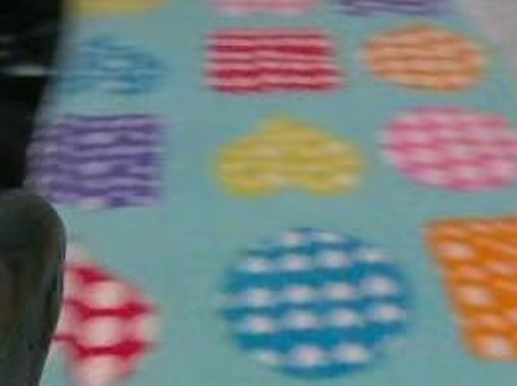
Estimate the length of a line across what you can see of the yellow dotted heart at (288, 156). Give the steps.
Actual span: about 12.3 cm
Endpoints: (220, 156), (361, 156)
Span in the image = 361 - 220 = 141 px
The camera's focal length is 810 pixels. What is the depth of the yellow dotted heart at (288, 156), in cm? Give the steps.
Distance = focal length * actual span / span in the image = 810 * 12.3 / 141 = 70.7 cm
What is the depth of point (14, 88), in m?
0.944
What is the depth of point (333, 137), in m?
0.729
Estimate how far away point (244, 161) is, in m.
0.696
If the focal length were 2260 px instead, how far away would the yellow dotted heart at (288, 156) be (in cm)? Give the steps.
Distance = focal length * actual span / span in the image = 2260 * 12.3 / 141 = 197.1 cm
